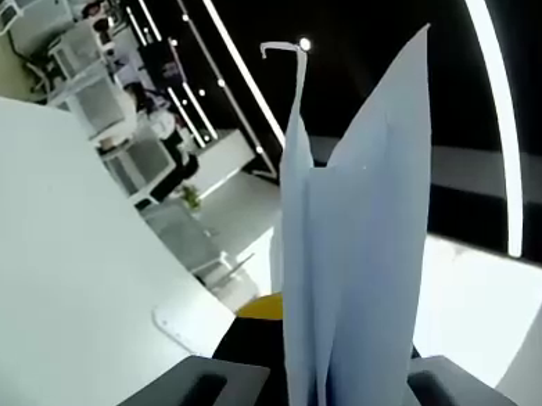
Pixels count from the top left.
From the lens, point x=185, y=324 is about 0.6 metres away.
Of point x=434, y=316 and point x=125, y=305, the one sitting further away is point x=434, y=316.
The camera is separated from point x=524, y=104 by 1.4 metres.
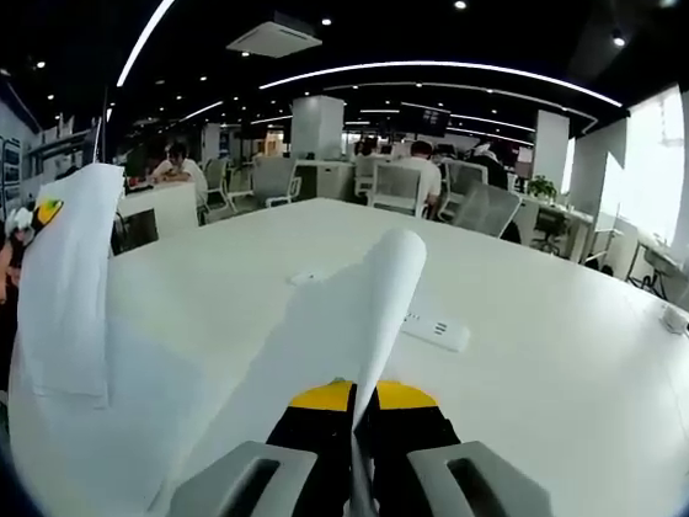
From the lens, point x=305, y=358 is about 0.3 metres away.
Of point x=171, y=200 and point x=545, y=134, the one sitting further away is point x=545, y=134.
The camera is separated from point x=436, y=118 by 2.5 metres.
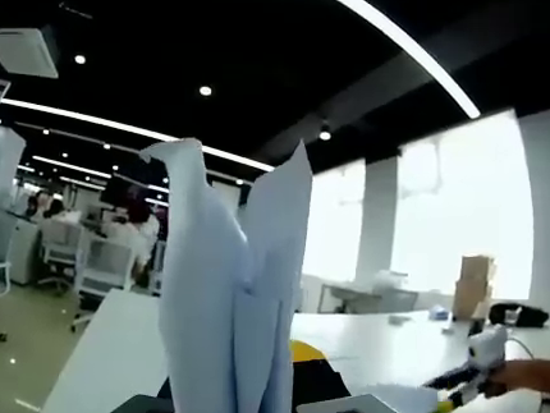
From the lens, point x=449, y=132 is about 2.6 metres away.
Of point x=406, y=198 and point x=62, y=326, the one sitting further away is point x=406, y=198.
The camera is separated from point x=394, y=198 by 3.2 metres.
